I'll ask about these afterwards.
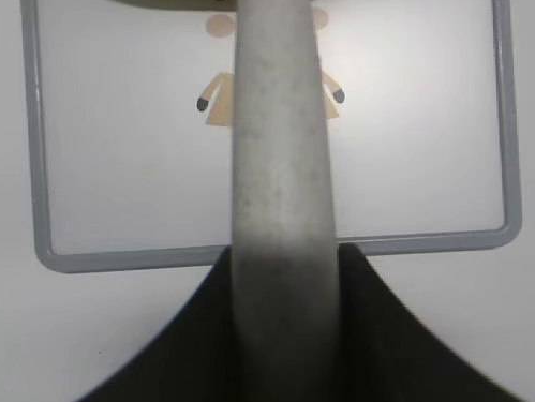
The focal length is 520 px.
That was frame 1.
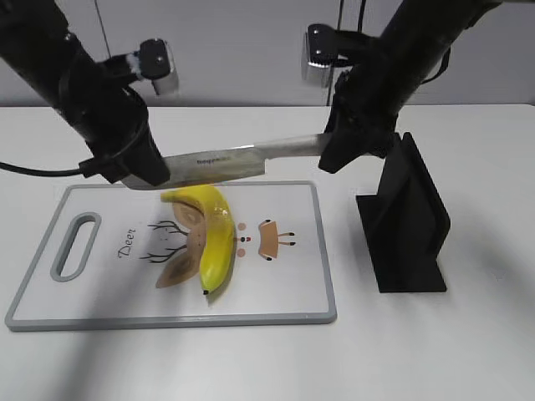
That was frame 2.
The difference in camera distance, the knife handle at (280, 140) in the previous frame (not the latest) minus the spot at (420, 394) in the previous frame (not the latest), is 3.1cm.
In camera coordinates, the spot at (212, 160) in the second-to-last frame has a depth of 25.0cm.
